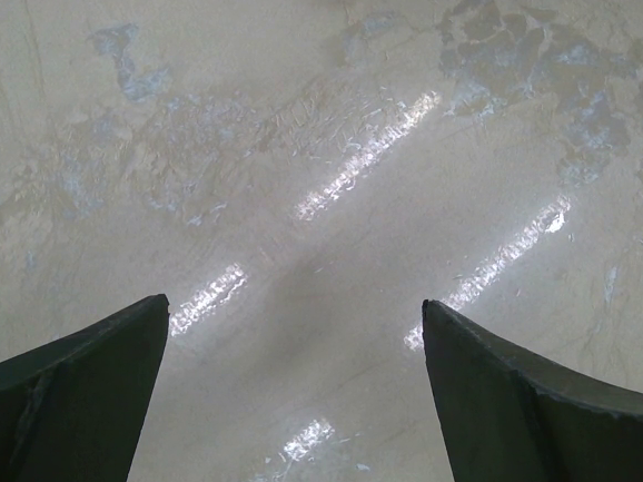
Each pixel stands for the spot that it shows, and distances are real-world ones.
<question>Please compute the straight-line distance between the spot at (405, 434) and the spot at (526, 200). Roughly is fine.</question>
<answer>Best guess: 7 in.</answer>
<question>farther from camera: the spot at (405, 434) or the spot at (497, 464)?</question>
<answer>The spot at (405, 434) is deeper.</answer>
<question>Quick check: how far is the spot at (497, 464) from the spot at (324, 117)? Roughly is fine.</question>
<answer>9 in</answer>
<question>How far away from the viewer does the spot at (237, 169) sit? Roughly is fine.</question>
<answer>Depth: 11 in.</answer>
